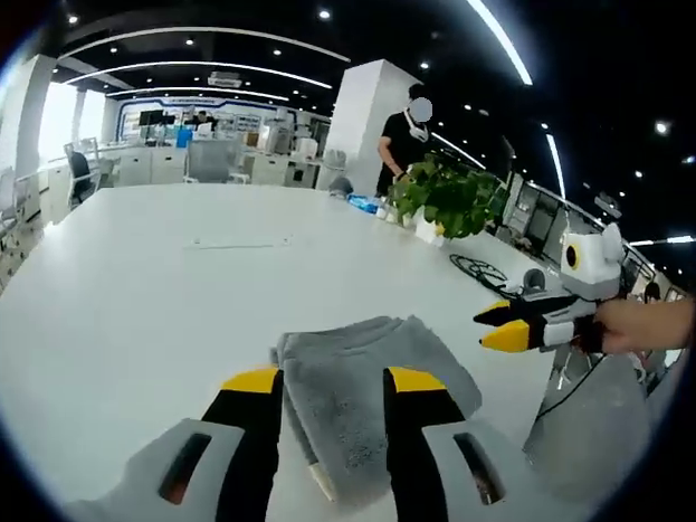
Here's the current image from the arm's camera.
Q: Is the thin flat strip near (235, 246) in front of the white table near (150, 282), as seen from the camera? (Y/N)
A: N
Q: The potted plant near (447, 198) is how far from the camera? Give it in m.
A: 0.699 m
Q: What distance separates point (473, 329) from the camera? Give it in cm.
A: 39.8 cm
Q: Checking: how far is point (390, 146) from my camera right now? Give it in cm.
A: 153.3 cm
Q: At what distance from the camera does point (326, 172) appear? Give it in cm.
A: 323.1 cm
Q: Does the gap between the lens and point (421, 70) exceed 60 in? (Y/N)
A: Y
